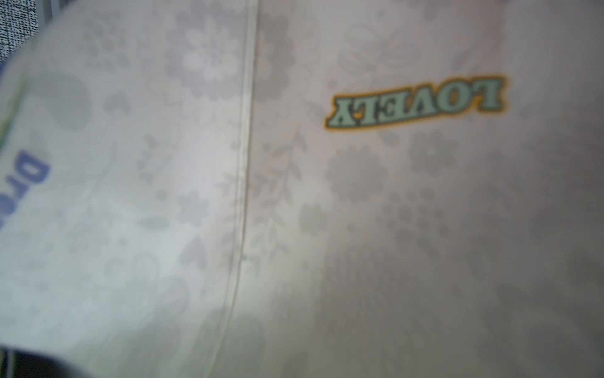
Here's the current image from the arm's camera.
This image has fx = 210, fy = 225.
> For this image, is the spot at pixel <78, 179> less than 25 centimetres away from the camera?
yes
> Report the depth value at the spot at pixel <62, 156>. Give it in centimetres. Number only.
11.8
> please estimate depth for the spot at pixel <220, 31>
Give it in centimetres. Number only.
11.3
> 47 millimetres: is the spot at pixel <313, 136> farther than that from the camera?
yes
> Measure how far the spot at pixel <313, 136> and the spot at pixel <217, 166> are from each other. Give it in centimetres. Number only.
5.5
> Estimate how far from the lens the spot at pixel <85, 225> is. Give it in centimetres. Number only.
11.7
